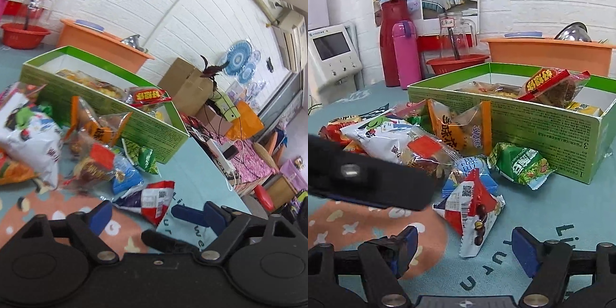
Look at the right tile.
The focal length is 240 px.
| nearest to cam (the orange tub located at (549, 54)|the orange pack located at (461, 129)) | orange pack |
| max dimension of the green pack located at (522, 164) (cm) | 5.4 |
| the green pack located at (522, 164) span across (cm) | 3.4 |
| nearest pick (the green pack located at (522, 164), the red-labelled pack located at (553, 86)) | green pack |
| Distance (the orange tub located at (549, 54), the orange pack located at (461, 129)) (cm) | 33.7 |
